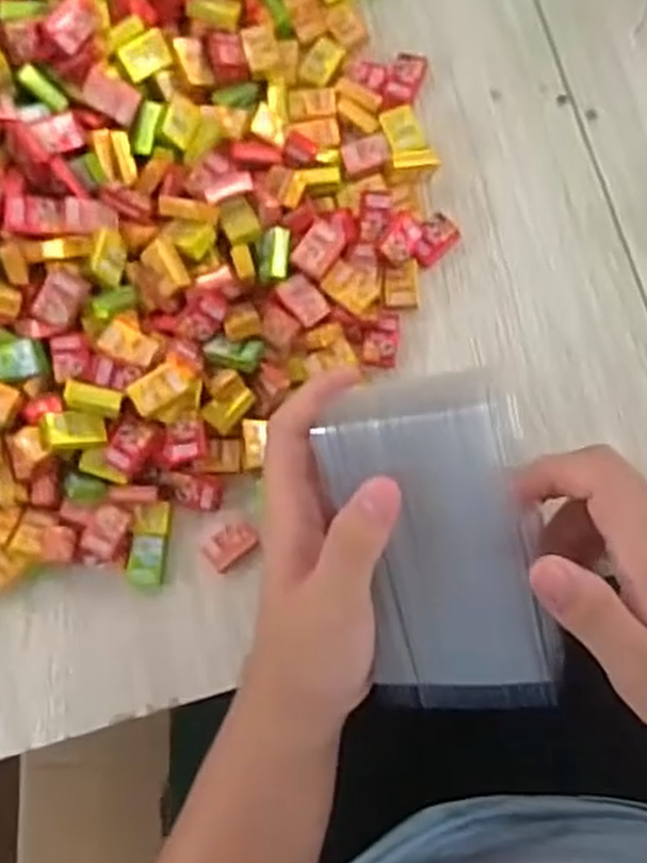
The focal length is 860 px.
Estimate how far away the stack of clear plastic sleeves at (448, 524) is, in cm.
36.1
